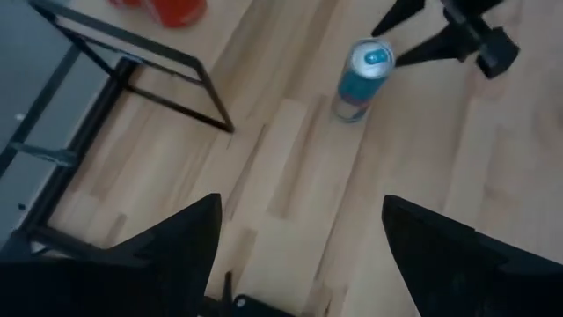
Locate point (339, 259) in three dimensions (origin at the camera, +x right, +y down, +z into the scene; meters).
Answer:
(0.076, 0.133, 0.387)

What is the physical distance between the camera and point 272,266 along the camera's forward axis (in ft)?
1.27

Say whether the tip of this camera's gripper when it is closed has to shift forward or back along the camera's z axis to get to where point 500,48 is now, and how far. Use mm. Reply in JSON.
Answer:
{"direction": "forward", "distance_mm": 160}

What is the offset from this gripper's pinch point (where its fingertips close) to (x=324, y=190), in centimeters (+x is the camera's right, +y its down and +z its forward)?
(4.9, 2.3, 30.2)

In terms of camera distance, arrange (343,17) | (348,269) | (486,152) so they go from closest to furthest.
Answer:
(348,269), (486,152), (343,17)

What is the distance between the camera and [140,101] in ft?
1.49

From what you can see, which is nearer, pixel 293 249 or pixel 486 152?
pixel 293 249

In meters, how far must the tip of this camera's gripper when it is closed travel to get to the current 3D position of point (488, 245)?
0.06

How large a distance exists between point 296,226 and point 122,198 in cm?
25.6

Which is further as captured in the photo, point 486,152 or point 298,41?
point 298,41

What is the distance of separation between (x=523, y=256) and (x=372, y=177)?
14.20 inches

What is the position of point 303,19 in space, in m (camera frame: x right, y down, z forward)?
(0.034, -0.244, 0.489)

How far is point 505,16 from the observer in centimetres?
48.0

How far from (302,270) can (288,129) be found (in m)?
0.20

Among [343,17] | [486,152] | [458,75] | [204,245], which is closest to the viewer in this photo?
[204,245]

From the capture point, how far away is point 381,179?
0.41 meters

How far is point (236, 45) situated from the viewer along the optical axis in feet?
1.57

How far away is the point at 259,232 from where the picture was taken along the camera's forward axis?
0.40m

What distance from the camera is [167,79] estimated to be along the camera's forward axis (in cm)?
46.4

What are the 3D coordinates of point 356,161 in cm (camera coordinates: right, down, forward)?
(10.9, 0.0, 42.1)

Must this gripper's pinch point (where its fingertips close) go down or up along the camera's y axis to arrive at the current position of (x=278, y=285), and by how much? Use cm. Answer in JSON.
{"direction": "down", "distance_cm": 14.7}

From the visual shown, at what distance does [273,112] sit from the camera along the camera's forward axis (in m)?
0.45

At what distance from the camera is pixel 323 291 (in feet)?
1.24

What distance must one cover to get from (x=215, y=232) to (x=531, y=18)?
2.105ft

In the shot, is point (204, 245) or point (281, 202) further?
point (281, 202)

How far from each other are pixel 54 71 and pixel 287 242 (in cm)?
46.7

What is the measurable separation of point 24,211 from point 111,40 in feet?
0.94
